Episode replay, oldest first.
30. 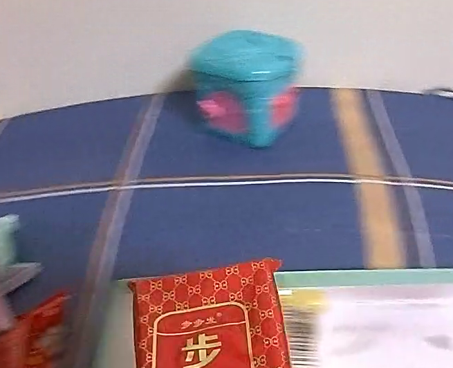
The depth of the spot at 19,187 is 0.379 m.
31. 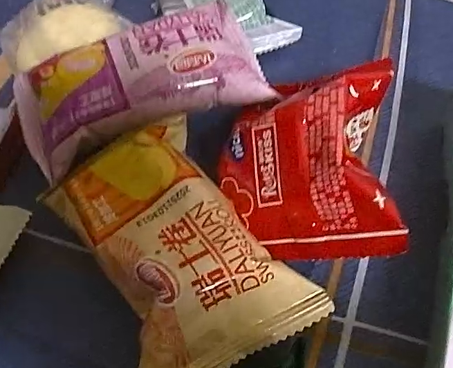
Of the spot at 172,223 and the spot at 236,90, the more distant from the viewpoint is the spot at 236,90.
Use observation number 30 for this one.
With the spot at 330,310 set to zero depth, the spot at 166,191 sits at 0.093 m.
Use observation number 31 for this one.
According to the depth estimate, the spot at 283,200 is 0.136 m from the camera.
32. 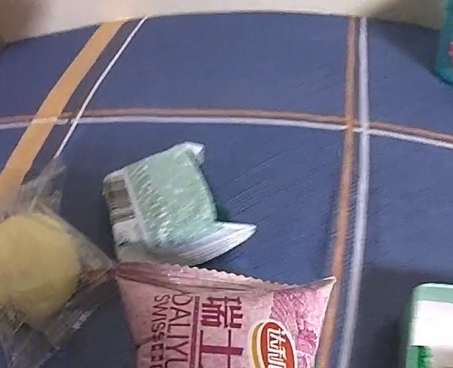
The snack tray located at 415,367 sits 0.144 m from the camera.
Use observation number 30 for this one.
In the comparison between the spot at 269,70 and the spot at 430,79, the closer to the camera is the spot at 269,70.
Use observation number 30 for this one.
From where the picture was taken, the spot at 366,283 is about 0.250 m away.
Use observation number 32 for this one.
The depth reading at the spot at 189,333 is 0.094 m.
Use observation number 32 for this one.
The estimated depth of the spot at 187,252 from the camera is 0.200 m.
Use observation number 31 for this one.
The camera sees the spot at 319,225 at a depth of 0.133 m.
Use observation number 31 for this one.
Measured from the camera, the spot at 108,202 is 0.143 m away.
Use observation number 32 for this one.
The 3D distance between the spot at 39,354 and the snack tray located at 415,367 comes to 0.175 m.
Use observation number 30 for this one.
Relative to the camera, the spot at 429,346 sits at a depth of 0.233 m.
